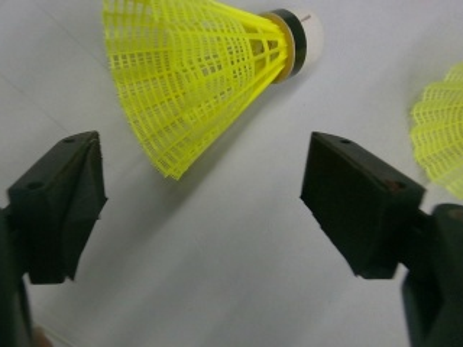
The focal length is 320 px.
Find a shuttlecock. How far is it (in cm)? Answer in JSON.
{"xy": [455, 112], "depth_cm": 15.5}
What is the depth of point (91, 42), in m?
0.127
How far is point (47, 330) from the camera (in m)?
0.140
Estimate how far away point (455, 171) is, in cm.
15.6
